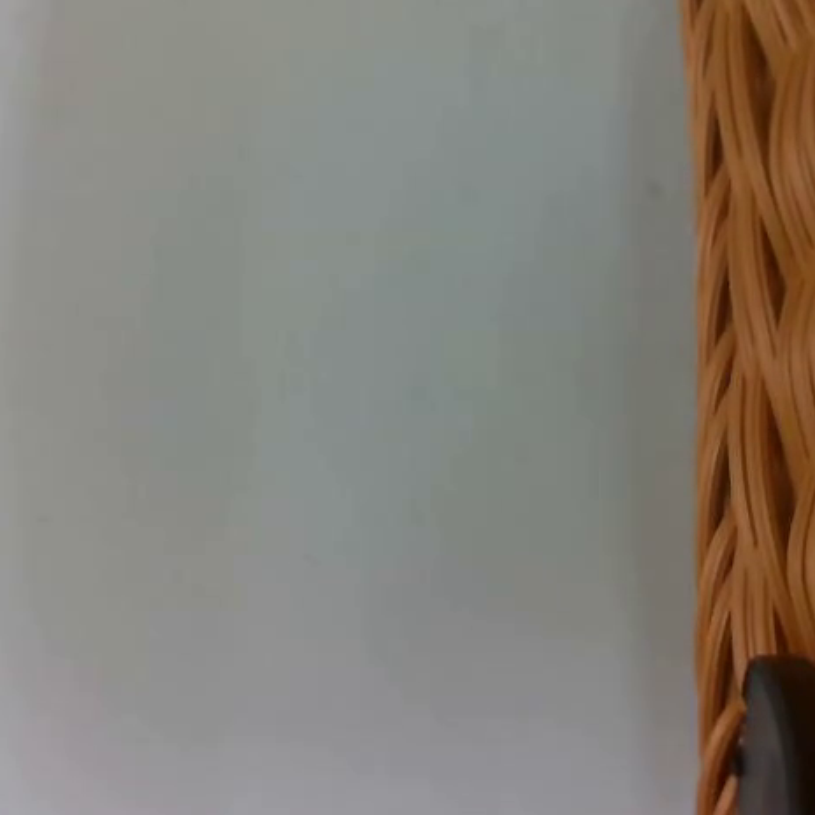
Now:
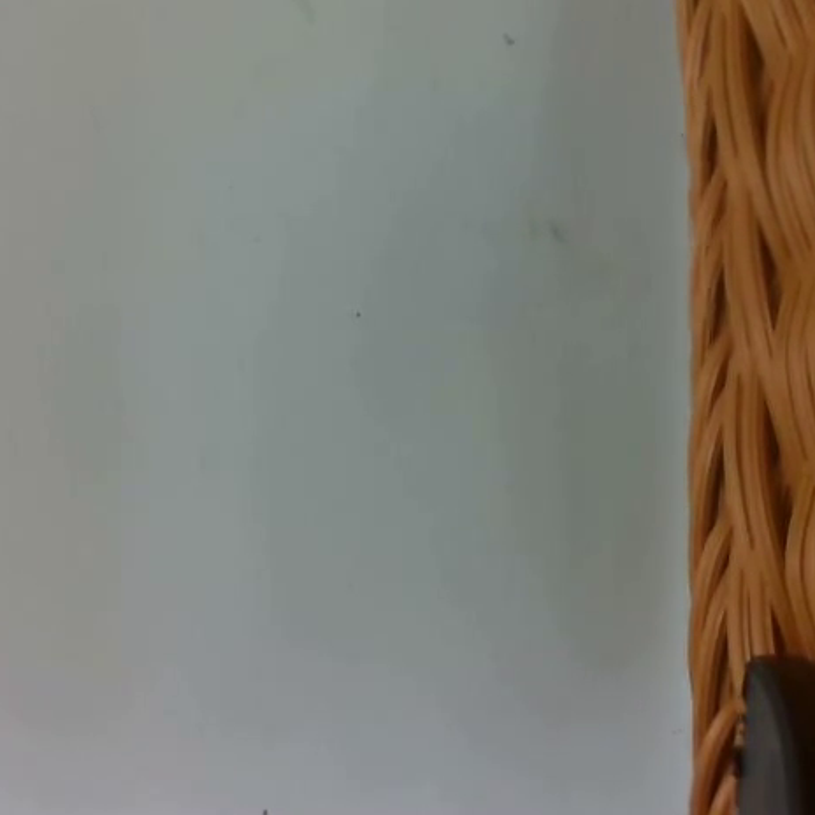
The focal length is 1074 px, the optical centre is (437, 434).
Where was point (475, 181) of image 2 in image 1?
[611, 315]
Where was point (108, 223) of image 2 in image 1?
[283, 394]
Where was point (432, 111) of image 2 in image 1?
[567, 255]
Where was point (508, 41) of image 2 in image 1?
[634, 180]
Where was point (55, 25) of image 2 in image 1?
[230, 225]
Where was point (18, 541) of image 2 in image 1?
[221, 689]
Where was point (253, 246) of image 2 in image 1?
[410, 400]
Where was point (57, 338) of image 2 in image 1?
[245, 502]
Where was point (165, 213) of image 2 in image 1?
[332, 379]
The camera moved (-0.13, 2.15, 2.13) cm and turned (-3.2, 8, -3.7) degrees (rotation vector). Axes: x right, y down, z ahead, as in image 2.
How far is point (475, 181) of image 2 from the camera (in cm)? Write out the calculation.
Match in image 1: (611, 315)
Lens distortion: small
Corrected for the turn = (611, 315) rotated by (3.2, -8, 3.7) degrees = (470, 262)
Shift in y = 262 − 181 = 81 px
Pixels from centre = 262 − 434 = -172 px
Depth = (focal length × move down − pixels from centre × move ahead) ÷ shift = (1074 × 2.15 − (-172) × 2.13) ÷ 81 = (2309.1 − (-366.36)) ÷ 81 = 2675.46 ÷ 81 = 33.0 cm
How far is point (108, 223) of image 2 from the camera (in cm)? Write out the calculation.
Match in image 1: (283, 394)
Lens distortion: small
Corrected for the turn = (283, 394) rotated by (3.2, -8, 3.7) degrees = (130, 316)
Shift in y = 316 − 223 = 93 px
Pixels from centre = 316 − 434 = -118 px
Depth = (focal length × move down − pixels from centre × move ahead) ÷ shift = (1074 × 2.15 − (-118) × 2.13) ÷ 93 = (2309.1 − (-251.34)) ÷ 93 = 2560.44 ÷ 93 = 27.5 cm
